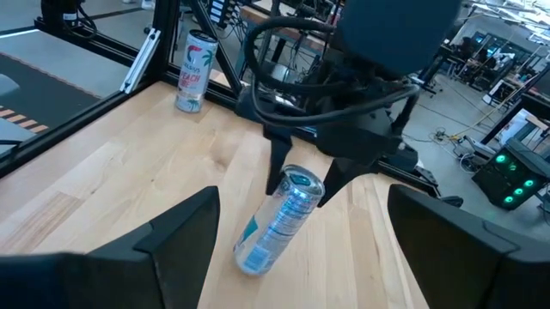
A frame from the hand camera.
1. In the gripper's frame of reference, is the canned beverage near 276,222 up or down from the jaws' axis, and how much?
In the gripper's own frame, the vertical correction needed to align with the canned beverage near 276,222 is 11.2 centimetres down.
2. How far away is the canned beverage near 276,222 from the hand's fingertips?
Right now, the canned beverage near 276,222 is 18.7 centimetres from the gripper tips.
